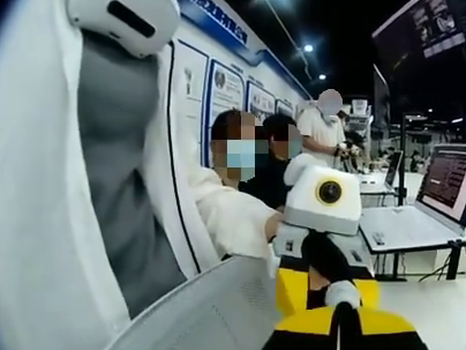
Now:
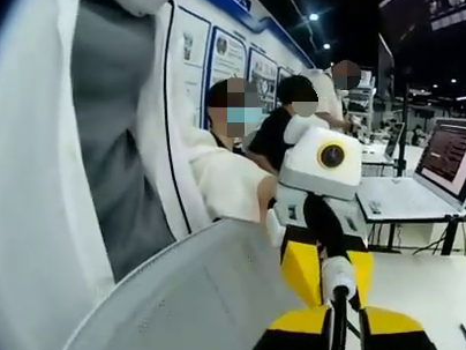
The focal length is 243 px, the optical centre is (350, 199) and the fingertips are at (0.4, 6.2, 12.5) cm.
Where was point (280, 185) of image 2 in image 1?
[283, 223]
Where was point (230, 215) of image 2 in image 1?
[239, 252]
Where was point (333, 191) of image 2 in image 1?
[335, 227]
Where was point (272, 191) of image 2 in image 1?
[275, 228]
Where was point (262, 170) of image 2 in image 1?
[269, 208]
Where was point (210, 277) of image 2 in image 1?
[220, 313]
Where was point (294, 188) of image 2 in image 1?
[296, 226]
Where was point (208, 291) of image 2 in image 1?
[221, 326]
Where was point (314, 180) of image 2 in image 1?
[315, 217]
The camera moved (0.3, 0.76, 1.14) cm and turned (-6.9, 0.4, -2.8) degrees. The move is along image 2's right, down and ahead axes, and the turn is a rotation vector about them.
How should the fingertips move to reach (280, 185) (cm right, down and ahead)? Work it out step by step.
In image 1: (283, 223)
Lens distortion: small
Without the rotation = (283, 223) rotated by (6.9, -0.4, 2.8) degrees = (281, 190)
Shift in y = 190 - 185 = 5 px, too small to triangulate
Estimated depth ≈ 22.8 cm
Right of the camera = (x - centre x) * depth / focal length = (280 - 350) * 22.8 / 243 = -6.6 cm
Down from the camera = (y - centre y) * depth / focal length = (185 - 199) * 22.8 / 243 = -1.3 cm
Offset = (right, down, depth) - fingertips = (-6.6, -1.3, 22.8) - (0.4, 6.2, 12.5) = (-7.0, -7.5, 10.3) cm
Between the fingers? no
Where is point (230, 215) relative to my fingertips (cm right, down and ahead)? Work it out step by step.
In image 1: (239, 252)
Lens distortion: too large to triangulate
Estimated depth ≈ 28.0 cm
Right of the camera ≈ -15.2 cm
Down from the camera ≈ 2.0 cm
Offset = (right, down, depth) - fingertips = (-15.2, 2.0, 28.0) - (0.4, 6.2, 12.5) = (-15.6, -4.2, 15.5) cm
Between the fingers? no
